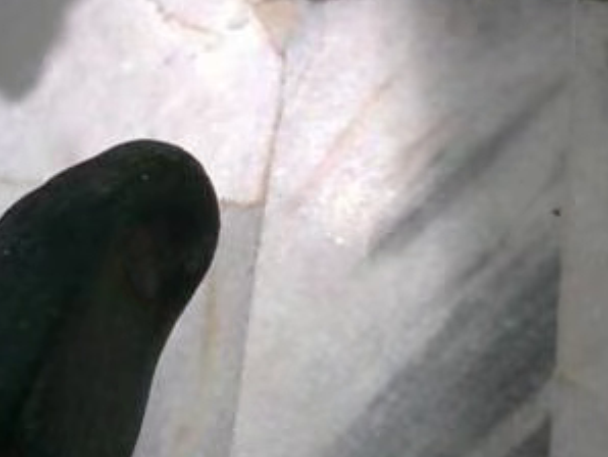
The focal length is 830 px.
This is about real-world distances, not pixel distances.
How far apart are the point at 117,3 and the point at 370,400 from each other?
0.583 metres

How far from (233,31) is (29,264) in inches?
35.44

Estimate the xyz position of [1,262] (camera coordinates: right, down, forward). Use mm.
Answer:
(-25, 3, 73)

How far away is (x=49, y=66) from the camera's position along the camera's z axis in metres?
1.070

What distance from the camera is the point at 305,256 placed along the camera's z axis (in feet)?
2.780

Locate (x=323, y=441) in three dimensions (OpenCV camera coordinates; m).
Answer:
(0.020, 0.196, 0.799)

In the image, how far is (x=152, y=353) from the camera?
9.6cm

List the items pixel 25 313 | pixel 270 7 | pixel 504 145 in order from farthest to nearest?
pixel 270 7, pixel 504 145, pixel 25 313

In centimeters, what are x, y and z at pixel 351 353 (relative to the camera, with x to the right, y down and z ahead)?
(4.7, 11.7, 80.3)

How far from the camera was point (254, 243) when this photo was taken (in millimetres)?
879

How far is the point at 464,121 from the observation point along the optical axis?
0.796 m

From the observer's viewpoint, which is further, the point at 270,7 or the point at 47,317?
the point at 270,7

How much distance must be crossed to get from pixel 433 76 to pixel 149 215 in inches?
29.97

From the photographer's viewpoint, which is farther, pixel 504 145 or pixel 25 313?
pixel 504 145

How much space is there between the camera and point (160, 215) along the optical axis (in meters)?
0.089

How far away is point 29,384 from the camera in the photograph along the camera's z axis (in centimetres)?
6.5

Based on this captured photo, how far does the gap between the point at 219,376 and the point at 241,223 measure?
0.510 ft

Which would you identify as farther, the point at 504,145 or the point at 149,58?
the point at 149,58

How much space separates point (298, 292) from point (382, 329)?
9.7 centimetres

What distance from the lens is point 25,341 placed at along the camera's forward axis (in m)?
0.066

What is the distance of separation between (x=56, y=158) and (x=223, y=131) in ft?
0.777

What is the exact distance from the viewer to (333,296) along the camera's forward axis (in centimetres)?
82.4

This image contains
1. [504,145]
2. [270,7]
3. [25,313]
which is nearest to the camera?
[25,313]
